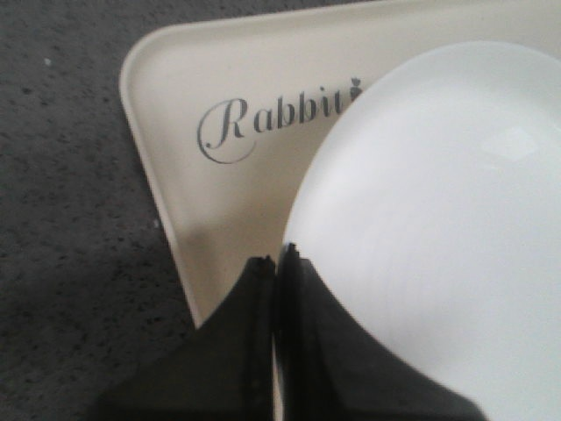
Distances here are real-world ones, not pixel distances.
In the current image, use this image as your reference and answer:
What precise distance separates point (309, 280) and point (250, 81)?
0.455 ft

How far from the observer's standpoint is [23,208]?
0.170m

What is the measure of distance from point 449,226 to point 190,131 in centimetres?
12.0

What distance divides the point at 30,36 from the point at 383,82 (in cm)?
15.3

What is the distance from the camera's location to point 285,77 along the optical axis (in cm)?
22.4

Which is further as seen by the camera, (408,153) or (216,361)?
(408,153)

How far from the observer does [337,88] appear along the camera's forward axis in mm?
233

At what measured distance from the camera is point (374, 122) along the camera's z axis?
0.160m

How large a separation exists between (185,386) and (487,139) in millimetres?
162

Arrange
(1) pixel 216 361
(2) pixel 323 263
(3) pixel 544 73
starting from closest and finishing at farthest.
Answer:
(1) pixel 216 361 < (2) pixel 323 263 < (3) pixel 544 73

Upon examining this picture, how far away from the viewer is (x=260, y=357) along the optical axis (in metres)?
0.075

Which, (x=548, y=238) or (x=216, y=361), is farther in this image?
(x=548, y=238)

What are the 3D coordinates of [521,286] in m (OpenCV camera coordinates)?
(0.100, 0.040, 0.181)

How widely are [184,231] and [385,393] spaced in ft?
0.443

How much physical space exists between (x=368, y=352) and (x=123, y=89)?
15.4 centimetres

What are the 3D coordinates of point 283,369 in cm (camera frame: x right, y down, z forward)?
(0.1, 4.1, 10.0)

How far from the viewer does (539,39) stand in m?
0.307

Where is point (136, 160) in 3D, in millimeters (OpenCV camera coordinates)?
(-64, -13, 190)

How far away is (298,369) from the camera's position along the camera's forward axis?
82mm

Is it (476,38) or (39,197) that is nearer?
(39,197)

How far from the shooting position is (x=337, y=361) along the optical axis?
2.76 inches

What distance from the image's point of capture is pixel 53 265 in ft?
0.551

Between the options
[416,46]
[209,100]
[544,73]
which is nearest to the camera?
[544,73]
